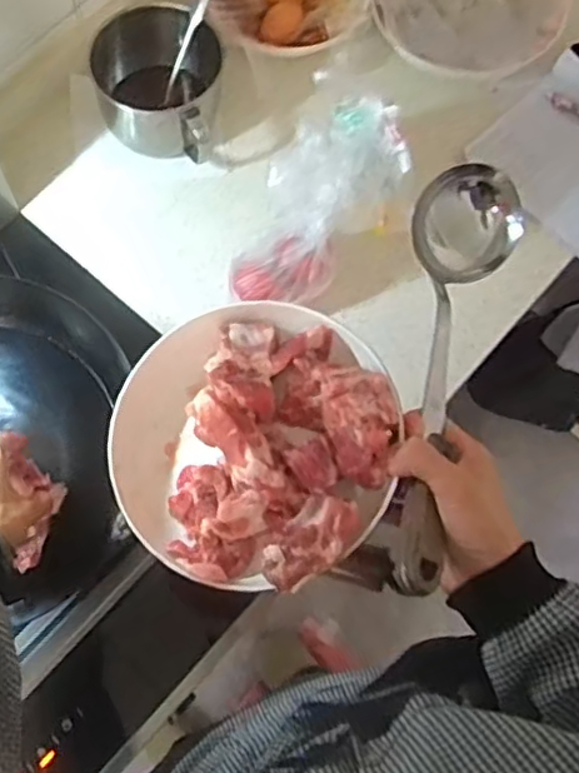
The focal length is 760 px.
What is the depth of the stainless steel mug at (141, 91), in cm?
84.2
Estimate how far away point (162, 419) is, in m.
0.49
